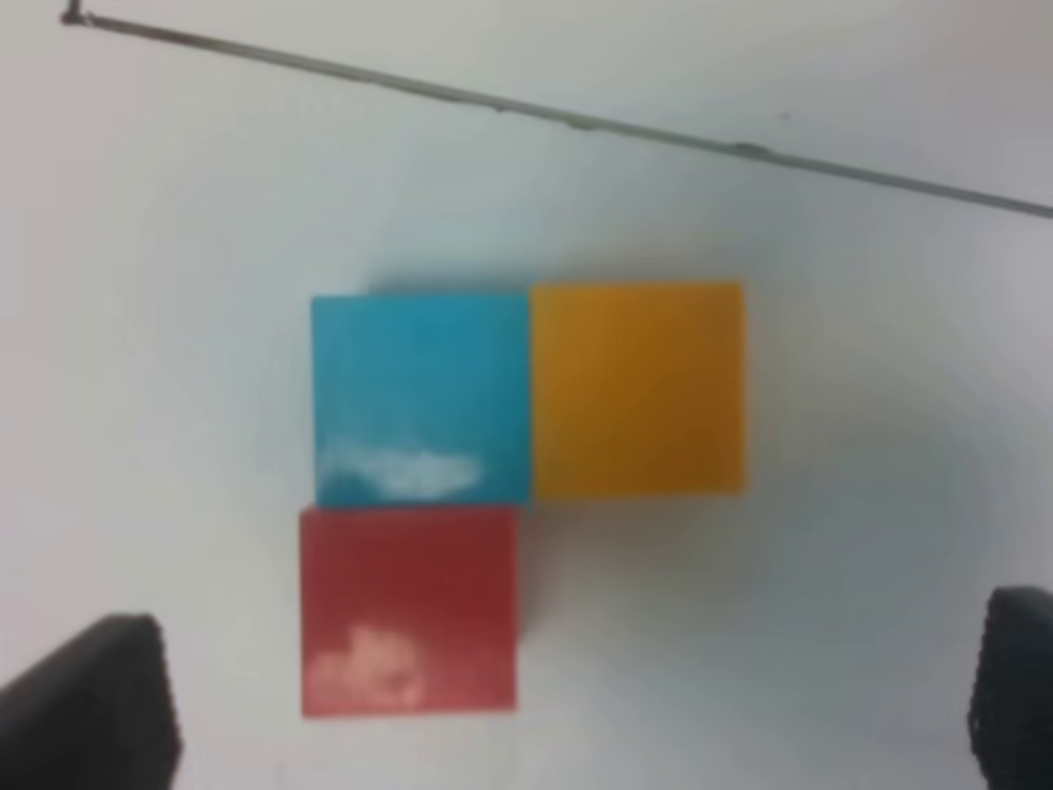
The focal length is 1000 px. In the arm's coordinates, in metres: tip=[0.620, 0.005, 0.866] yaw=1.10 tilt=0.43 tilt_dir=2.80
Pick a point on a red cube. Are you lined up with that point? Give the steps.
Red cube: pixel (408, 611)
Going straight down, the gripper lands at: (553, 543)
Error right in the image ≈ -0.026 m
Error up in the image ≈ -0.006 m
Image right, in the arm's axes = (cos(yaw), sin(yaw)) = (cos(1.10), sin(1.10)) = (0.454, 0.891)
Image up, in the arm's axes = (-sin(yaw), cos(yaw)) = (-0.891, 0.454)
Move = error right × image right + error up × image up = -0.026 × (0.454, 0.891) + (-0.006) × (-0.891, 0.454) = (-0.006, -0.026) m
New position = tip + move = (0.620, 0.005) + (-0.006, -0.026) = (0.614, -0.021) m
Length of the move = √((-0.006)² + (-0.026)²) = 0.027 m
Lined up (within 0.02 m)? 0.027 ≥ 0.02, so no
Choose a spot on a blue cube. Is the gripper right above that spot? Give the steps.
Blue cube: pixel (423, 400)
Going straight down, the gripper lands at: (553, 543)
Error right in the image ≈ -0.024 m
Error up in the image ≈ 0.032 m
Image right, in the arm's axes = (cos(yaw), sin(yaw)) = (cos(1.10), sin(1.10)) = (0.454, 0.891)
Image up, in the arm's axes = (-sin(yaw), cos(yaw)) = (-0.891, 0.454)
Move = error right × image right + error up × image up = -0.024 × (0.454, 0.891) + 0.032 × (-0.891, 0.454) = (-0.039, -0.007) m
New position = tip + move = (0.620, 0.005) + (-0.039, -0.007) = (0.581, -0.002) m
Length of the move = √((-0.039)² + (-0.007)²) = 0.040 m
Lined up (within 0.02 m)? 0.040 ≥ 0.02, so no
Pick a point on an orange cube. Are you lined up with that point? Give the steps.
Orange cube: pixel (640, 390)
Going straight down, the gripper lands at: (553, 543)
Error right in the image ≈ 0.016 m
Error up in the image ≈ 0.033 m
Image right, in the arm's axes = (cos(yaw), sin(yaw)) = (cos(1.10), sin(1.10)) = (0.454, 0.891)
Image up, in the arm's axes = (-sin(yaw), cos(yaw)) = (-0.891, 0.454)
Move = error right × image right + error up × image up = 0.016 × (0.454, 0.891) + 0.033 × (-0.891, 0.454) = (-0.022, 0.029) m
New position = tip + move = (0.620, 0.005) + (-0.022, 0.029) = (0.598, 0.034) m
Length of the move = √((-0.022)² + 0.029²) = 0.036 m
Lined up (within 0.02 m)? 0.036 ≥ 0.02, so no
